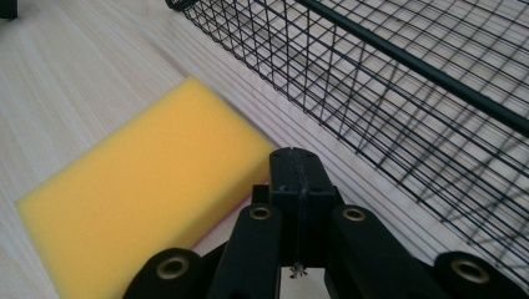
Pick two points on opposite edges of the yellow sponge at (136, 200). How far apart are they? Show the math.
Physical span ≈ 10.9 cm
Edges: (45, 266), (245, 122)
Apparent span = √((245 - 45)² + (266 - 122)²) = 246 px
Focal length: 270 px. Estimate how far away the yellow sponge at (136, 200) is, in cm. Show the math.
Distance from the camera = focal length · physical span / apparent span = 270 · 10.9 / 246 = 12.0 cm
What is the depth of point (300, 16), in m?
0.21
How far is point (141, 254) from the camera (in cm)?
11.4
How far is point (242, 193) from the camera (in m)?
0.14
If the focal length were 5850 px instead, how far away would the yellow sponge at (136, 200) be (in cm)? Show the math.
Distance from the camera = focal length · physical span / apparent span = 5850 · 10.9 / 246 = 259.2 cm
